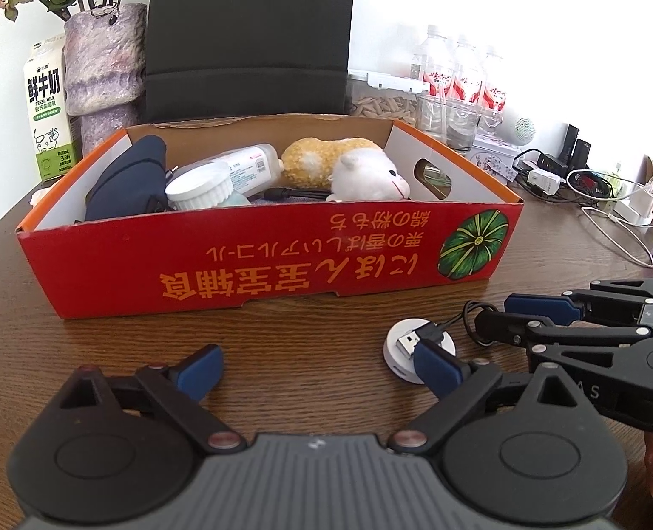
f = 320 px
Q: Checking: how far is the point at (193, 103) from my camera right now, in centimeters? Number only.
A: 33.8
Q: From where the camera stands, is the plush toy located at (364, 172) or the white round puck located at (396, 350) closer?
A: white round puck
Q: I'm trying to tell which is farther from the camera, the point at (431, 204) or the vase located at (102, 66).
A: vase located at (102, 66)
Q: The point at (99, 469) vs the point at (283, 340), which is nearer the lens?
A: point at (99, 469)
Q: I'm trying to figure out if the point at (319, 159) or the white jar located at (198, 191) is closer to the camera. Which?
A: white jar located at (198, 191)
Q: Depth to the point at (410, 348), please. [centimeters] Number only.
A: 16.0
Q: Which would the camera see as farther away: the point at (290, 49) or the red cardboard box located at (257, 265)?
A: point at (290, 49)
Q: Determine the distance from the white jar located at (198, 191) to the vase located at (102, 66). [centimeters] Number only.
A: 31.3
